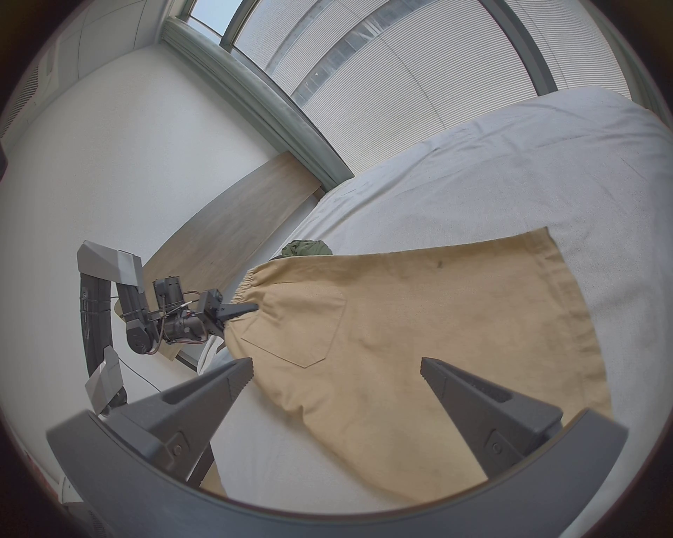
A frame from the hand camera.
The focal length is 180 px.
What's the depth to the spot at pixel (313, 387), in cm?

It's roughly 17.8 cm from the lens.

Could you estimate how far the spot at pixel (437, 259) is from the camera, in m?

Looks like 0.196 m.

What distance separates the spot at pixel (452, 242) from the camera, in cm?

Looks like 23.9 cm.

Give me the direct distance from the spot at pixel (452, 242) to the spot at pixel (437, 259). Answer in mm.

Estimated: 74 mm.

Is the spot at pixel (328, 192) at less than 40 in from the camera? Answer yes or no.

no

